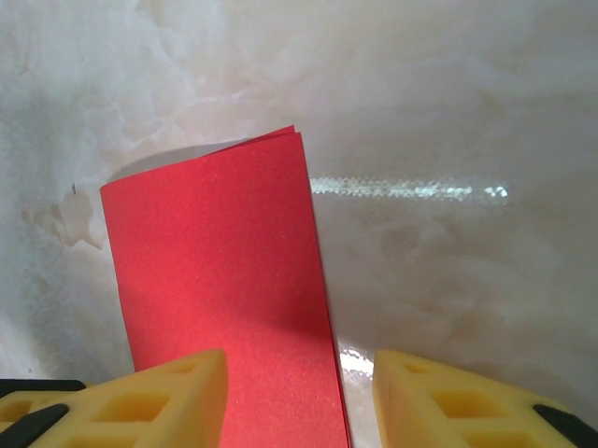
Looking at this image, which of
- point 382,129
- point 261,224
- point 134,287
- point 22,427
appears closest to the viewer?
point 22,427

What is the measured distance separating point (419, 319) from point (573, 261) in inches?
1.29

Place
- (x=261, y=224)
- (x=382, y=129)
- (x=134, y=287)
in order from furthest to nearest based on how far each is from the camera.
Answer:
(x=134, y=287), (x=261, y=224), (x=382, y=129)

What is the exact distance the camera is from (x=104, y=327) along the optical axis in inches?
6.57

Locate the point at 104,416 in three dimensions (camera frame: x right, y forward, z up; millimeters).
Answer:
(-34, 63, -33)

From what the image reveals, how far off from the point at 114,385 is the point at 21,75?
0.578ft

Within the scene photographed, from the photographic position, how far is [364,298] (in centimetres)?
9.2

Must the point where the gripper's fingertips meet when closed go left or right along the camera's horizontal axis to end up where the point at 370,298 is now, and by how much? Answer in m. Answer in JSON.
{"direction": "right", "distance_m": 0.017}

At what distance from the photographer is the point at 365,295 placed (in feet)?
0.30

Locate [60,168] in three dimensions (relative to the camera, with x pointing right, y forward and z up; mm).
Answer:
(-110, 167, 27)

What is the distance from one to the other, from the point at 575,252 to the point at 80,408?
93mm

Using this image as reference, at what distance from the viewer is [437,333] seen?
84 mm

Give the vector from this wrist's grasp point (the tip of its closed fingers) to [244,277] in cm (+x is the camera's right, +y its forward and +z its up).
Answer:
(-1.7, 1.7, 2.0)

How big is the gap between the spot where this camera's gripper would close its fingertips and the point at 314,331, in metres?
0.01

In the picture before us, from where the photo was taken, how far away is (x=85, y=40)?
5.57 inches

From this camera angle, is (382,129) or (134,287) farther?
(134,287)

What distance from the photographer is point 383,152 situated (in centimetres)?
8.4

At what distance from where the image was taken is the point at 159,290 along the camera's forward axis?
5.36 inches

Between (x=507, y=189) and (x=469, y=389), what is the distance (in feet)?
0.13

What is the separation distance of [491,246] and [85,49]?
0.521 feet

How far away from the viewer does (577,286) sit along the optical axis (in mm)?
68

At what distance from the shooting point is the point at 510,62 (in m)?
0.07

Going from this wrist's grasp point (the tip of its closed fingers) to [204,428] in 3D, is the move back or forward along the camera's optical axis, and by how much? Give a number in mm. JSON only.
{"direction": "back", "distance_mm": 20}

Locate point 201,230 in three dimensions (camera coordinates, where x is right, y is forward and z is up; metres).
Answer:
(-0.032, 0.118, -0.001)

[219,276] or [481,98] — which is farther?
[219,276]

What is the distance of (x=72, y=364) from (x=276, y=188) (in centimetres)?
16.7

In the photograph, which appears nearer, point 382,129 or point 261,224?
point 382,129
